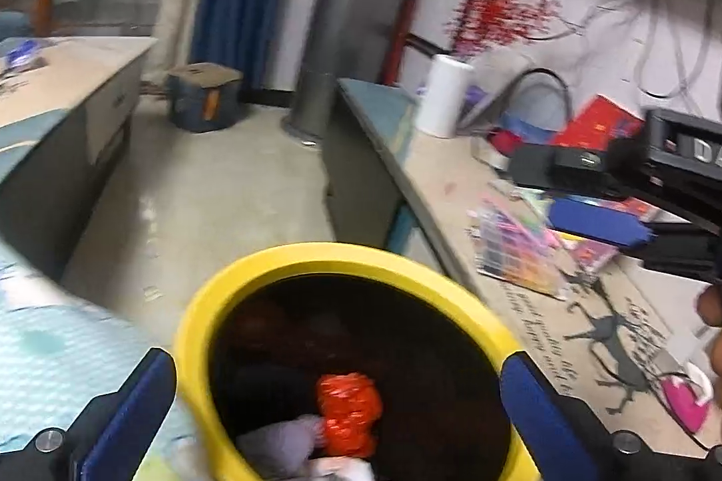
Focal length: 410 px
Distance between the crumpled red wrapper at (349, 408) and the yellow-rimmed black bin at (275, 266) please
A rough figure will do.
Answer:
176 mm
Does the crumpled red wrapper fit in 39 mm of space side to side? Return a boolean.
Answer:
False
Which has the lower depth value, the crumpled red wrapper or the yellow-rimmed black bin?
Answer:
The yellow-rimmed black bin
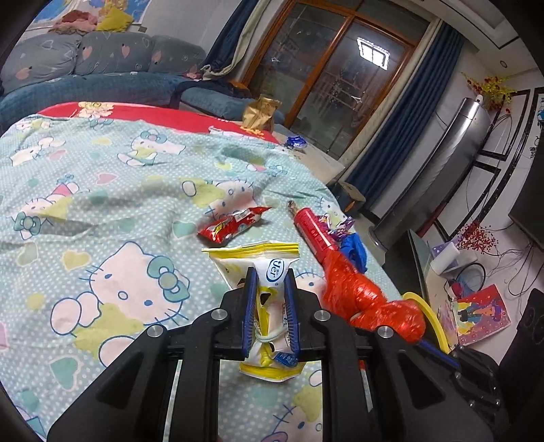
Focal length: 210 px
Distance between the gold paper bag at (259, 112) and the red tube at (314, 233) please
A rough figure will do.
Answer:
877 mm
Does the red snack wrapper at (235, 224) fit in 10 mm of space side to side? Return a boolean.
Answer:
False
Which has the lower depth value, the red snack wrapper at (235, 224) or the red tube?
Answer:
The red snack wrapper
